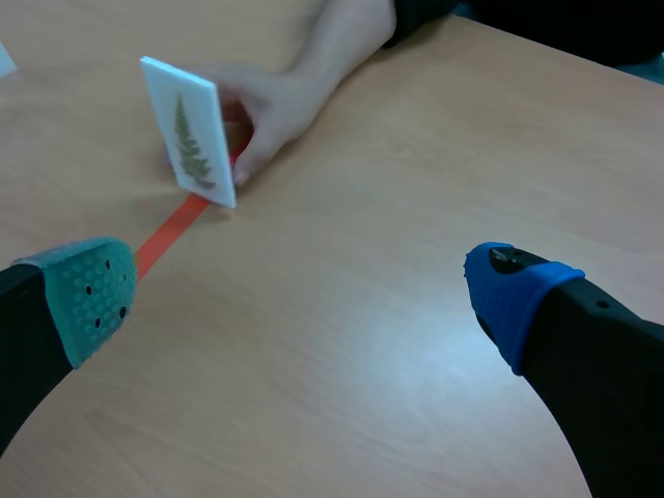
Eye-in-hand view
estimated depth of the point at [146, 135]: 396 mm
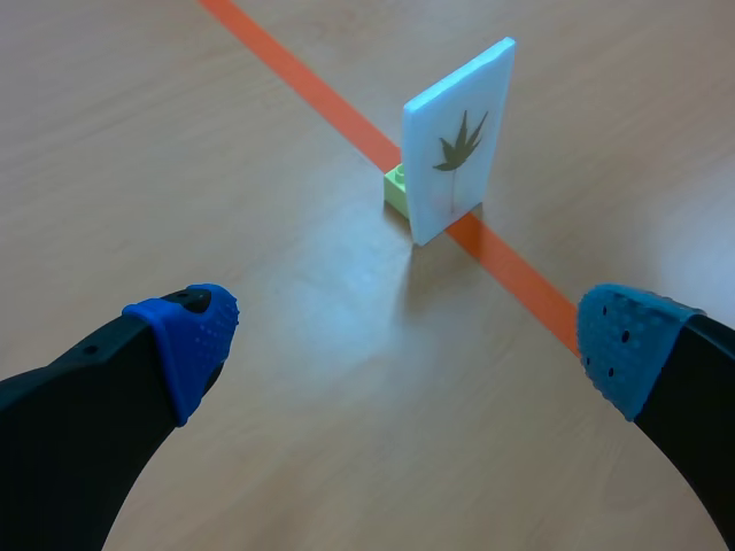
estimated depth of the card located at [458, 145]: 190 mm
